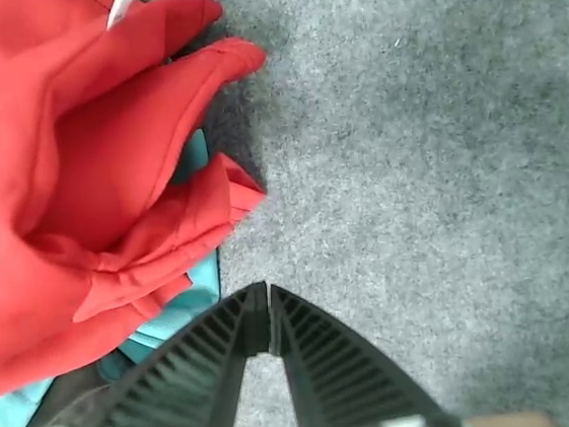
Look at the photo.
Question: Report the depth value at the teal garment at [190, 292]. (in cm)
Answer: Around 23.5 cm.

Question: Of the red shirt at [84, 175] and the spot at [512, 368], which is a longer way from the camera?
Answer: That would be the spot at [512, 368].

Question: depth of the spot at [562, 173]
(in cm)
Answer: 20.8 cm.

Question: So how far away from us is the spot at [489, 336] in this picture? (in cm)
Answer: Its depth is about 22.2 cm.

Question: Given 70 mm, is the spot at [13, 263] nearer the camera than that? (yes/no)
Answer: no

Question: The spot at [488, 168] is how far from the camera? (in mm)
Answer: The depth is 213 mm.

